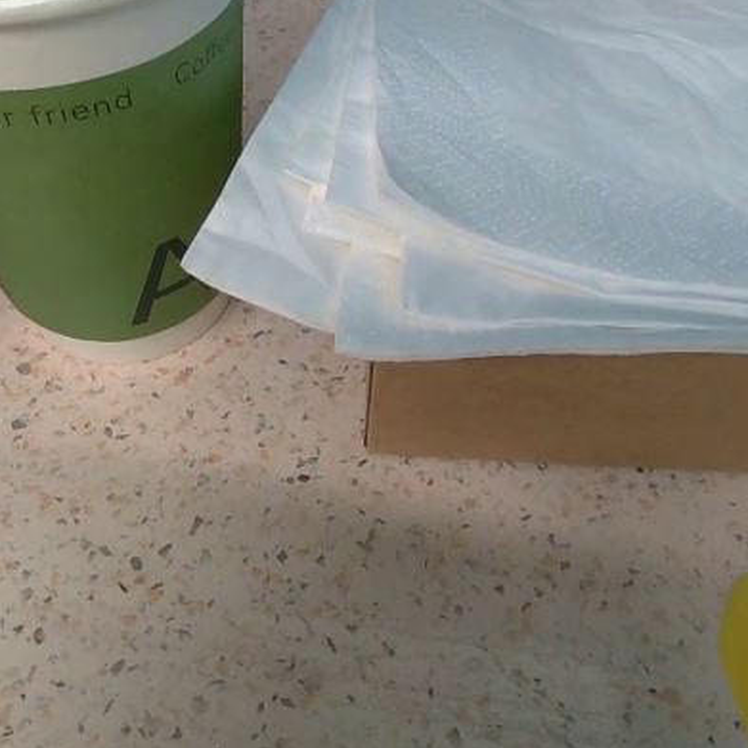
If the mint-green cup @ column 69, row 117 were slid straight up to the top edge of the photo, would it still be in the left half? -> yes
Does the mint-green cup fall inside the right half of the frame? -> no
